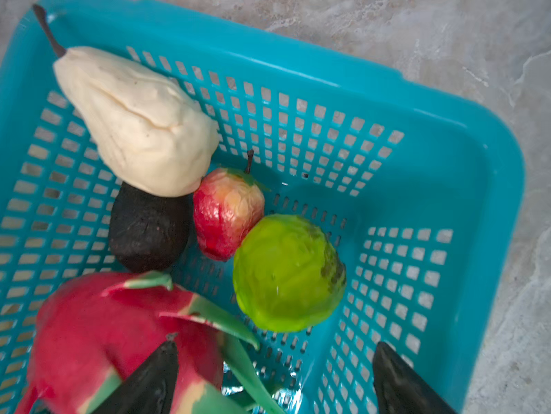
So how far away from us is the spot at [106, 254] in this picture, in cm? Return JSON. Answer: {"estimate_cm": 19.7}
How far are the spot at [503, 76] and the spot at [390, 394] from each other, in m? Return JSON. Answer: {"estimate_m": 0.264}
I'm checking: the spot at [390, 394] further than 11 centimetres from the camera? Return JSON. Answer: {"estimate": false}
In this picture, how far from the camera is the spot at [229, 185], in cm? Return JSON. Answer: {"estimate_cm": 16.5}
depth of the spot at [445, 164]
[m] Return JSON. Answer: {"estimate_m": 0.117}
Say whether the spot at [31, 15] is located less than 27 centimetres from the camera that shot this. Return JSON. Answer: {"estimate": true}
